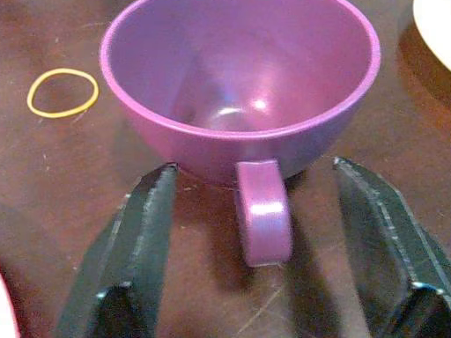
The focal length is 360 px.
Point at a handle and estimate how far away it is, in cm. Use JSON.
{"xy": [262, 211], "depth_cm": 9.9}
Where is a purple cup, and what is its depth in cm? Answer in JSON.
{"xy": [240, 84], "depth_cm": 19.5}
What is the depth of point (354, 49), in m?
0.144
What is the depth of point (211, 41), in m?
0.186
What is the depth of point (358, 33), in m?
0.140
